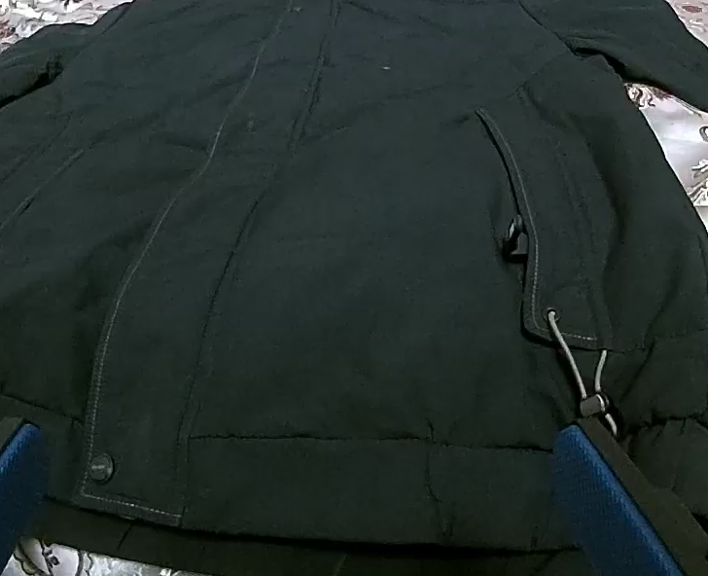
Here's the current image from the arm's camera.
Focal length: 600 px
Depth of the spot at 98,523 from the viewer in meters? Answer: I'd estimate 0.198 m.
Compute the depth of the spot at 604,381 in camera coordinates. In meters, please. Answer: About 0.218 m.
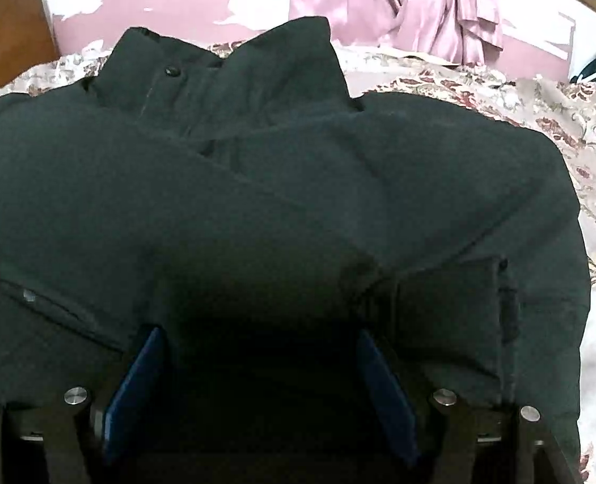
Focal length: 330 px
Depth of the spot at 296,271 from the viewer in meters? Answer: I'd estimate 0.116 m.
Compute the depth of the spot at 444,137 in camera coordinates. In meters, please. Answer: About 0.147 m.
